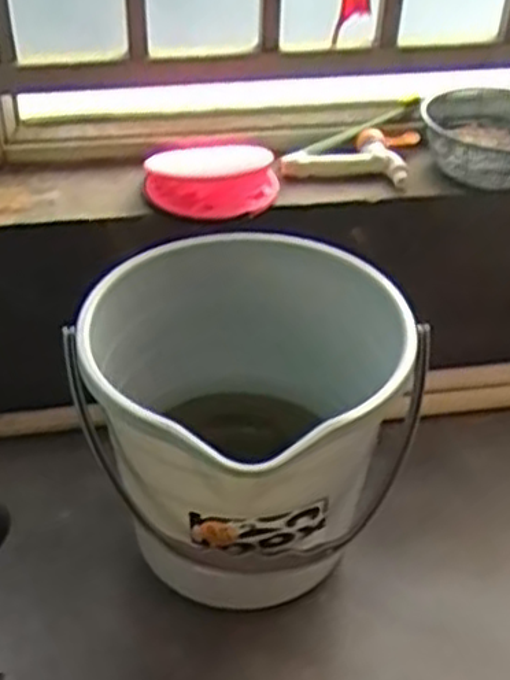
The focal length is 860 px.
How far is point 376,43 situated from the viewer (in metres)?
0.941

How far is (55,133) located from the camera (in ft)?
3.187

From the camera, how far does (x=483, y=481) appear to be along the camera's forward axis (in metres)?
0.992

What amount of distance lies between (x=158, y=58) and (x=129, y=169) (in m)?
0.129

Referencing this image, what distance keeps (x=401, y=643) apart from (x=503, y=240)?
1.542 feet

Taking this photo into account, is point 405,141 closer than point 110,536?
No

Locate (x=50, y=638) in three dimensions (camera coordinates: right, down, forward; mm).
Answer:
(-199, 290, 808)

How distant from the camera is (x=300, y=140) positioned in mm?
1025

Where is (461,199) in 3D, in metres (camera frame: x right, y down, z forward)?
(0.222, -0.150, 0.960)

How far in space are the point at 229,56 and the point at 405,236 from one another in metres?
0.269

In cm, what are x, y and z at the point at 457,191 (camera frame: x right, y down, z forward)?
(22.1, -16.1, 97.5)

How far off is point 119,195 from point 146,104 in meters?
0.106

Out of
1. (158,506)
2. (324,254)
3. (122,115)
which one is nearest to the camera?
(158,506)

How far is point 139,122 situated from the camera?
0.983 meters

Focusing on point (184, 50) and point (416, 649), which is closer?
point (416, 649)

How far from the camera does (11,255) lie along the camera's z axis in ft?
2.960

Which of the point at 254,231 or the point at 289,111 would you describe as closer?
the point at 254,231

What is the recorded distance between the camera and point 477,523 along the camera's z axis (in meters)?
0.946

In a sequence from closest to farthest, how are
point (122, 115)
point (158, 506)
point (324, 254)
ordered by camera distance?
point (158, 506) < point (324, 254) < point (122, 115)

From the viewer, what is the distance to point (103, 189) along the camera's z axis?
93.3 centimetres

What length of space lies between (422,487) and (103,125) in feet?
1.782

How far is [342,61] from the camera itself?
94.9 cm

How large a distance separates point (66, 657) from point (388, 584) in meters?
0.330
